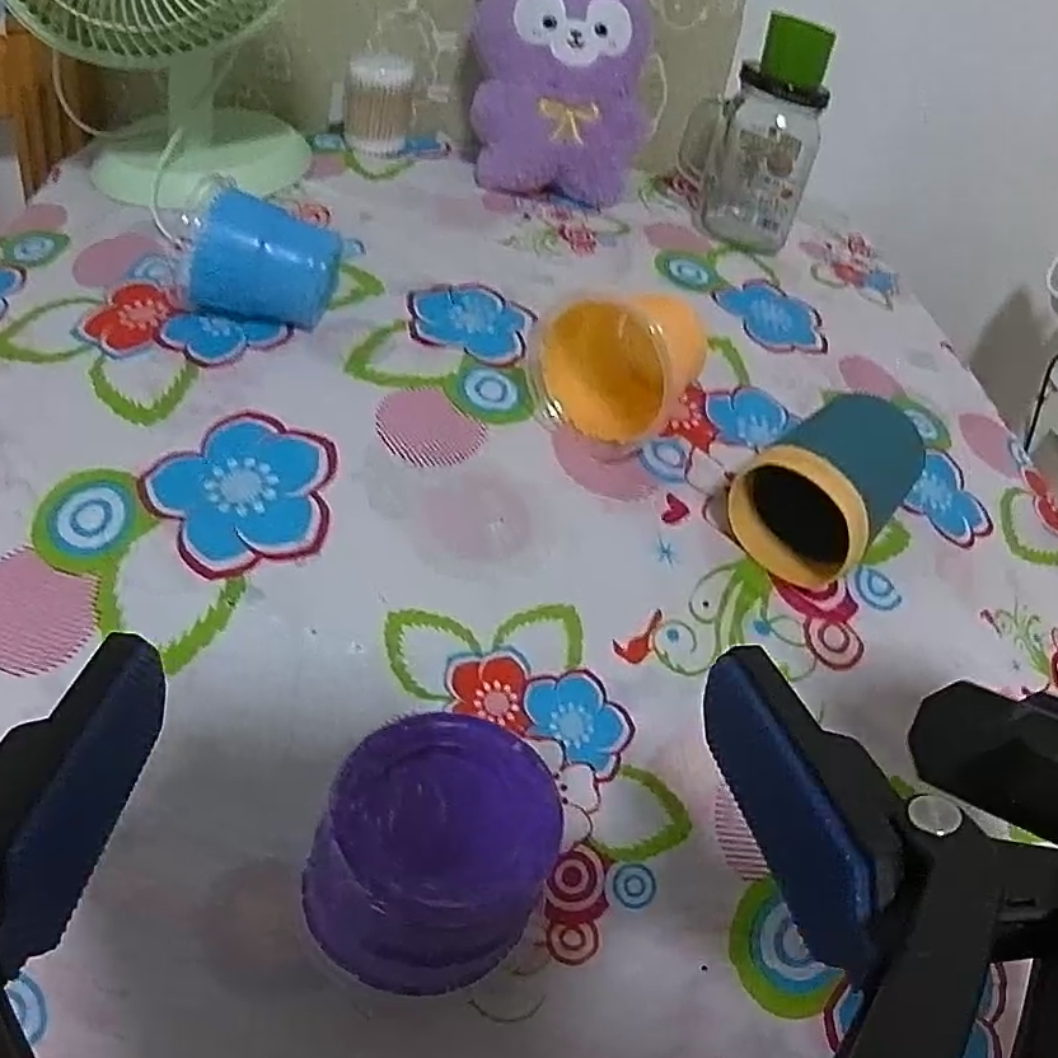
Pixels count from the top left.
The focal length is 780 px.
If the image were flipped only top to bottom, which side of the purple plush toy would the green lid be on, left or right?
=> right
Pick the item nearer the photo's left edge: the green lid or the purple plush toy?
=> the purple plush toy
Starting from the centre of the picture, which direction leads toward the blue cup @ (256,271), left or right?
=> left
If the blue cup @ (256,271) were spun around to face directly away from the orange cup @ (618,366), which side of the picture would it be facing, left or right?
=> left
Rebuilding this photo as paper cutout layers, should the green lid be placed behind the purple cup @ (430,852)?
=> yes
